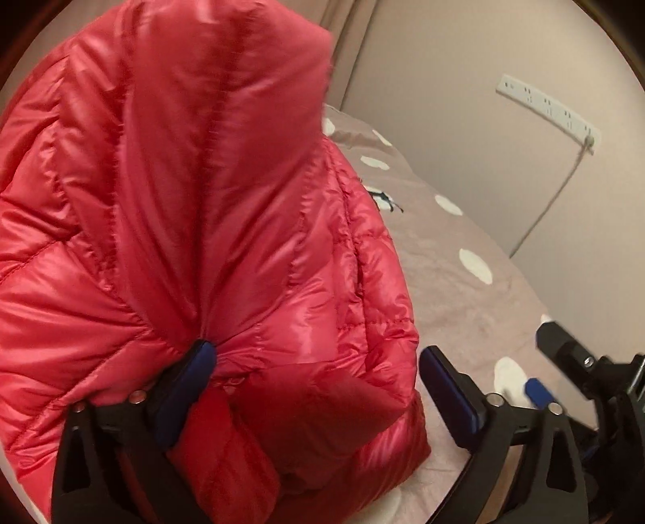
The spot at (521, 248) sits twenty-five inches from the camera.
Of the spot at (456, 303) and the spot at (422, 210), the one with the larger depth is the spot at (422, 210).
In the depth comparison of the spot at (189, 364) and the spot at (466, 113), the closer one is the spot at (189, 364).
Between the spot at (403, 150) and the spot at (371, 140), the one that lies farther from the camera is the spot at (403, 150).
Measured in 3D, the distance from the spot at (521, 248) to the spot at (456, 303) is twenty-six inches.
